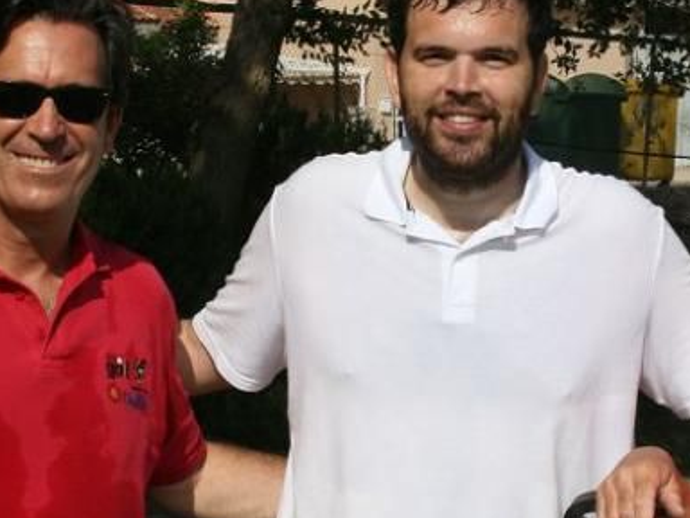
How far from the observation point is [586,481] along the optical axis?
12.0 ft

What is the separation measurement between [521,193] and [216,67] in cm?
1245

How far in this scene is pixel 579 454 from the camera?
3635 mm

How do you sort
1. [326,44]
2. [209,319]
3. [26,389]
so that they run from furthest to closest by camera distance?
[326,44], [209,319], [26,389]

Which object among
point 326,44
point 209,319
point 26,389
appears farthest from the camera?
point 326,44

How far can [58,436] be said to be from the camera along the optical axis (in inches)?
136

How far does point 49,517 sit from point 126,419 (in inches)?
9.4

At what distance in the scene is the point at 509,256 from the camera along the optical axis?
3685 mm

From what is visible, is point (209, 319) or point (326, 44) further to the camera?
point (326, 44)

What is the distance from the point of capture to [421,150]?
146 inches

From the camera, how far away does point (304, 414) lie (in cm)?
374

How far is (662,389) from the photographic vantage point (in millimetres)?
3845

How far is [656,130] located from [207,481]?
22.4 meters

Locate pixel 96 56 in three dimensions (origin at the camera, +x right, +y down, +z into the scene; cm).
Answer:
(-41, -33, 367)

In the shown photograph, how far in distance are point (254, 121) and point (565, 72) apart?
5375 mm

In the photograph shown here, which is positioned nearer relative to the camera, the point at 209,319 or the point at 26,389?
the point at 26,389

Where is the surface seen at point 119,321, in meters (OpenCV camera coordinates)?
(-0.37, 0.10, 3.65)

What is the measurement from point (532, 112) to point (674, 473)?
72 cm

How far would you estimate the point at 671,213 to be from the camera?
24.4m

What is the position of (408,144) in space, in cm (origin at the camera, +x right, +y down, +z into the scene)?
(11, -20, 383)

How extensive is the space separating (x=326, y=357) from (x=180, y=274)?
29.7 feet

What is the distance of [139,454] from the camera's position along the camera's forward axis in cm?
360

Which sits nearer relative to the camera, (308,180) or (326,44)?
(308,180)
